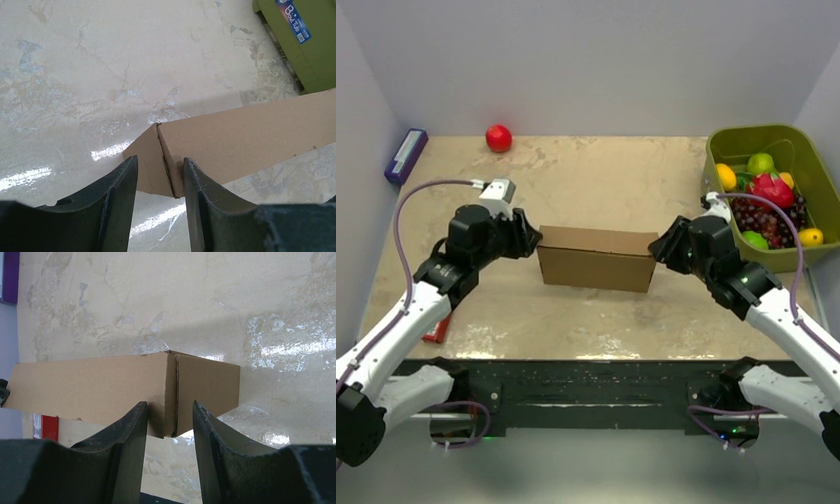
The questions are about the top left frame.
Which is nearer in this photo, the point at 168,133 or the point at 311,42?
the point at 168,133

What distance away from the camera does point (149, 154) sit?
0.647ft

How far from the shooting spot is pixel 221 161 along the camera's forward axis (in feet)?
0.569

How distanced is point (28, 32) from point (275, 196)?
53.3 centimetres

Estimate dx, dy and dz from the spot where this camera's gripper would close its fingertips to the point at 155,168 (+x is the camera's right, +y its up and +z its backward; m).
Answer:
(-0.007, -0.013, -0.040)

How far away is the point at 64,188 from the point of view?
0.286m

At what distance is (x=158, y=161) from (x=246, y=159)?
0.078 m

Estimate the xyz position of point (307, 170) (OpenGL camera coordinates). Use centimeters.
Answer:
(31.2, -9.7, -46.3)

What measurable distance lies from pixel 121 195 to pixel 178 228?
0.270 meters

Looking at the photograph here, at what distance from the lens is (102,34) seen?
14.31 inches

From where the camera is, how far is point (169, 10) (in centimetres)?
43.2

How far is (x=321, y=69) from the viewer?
1.443ft

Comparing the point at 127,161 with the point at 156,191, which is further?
the point at 156,191

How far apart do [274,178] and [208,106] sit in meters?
0.203

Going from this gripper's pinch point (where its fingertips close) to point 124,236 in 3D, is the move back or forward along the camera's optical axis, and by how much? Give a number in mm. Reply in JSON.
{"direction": "back", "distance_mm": 45}

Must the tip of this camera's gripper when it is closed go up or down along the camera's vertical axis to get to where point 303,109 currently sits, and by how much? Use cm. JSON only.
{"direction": "up", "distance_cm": 4.5}

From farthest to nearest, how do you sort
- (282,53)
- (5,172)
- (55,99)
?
(282,53)
(55,99)
(5,172)

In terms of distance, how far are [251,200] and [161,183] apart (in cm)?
28.2

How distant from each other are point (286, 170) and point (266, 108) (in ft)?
0.969

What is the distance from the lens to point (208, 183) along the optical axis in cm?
9.4

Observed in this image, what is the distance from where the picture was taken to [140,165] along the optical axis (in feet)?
0.767

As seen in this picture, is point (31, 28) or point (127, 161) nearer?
point (127, 161)

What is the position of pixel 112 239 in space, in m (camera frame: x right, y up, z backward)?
(-0.023, -0.045, -0.081)

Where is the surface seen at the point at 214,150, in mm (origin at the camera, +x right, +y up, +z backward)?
(37, -20, -174)

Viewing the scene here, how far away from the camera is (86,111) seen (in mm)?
322

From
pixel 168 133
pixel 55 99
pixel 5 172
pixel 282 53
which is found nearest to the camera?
pixel 168 133

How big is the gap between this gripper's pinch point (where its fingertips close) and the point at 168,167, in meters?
0.016
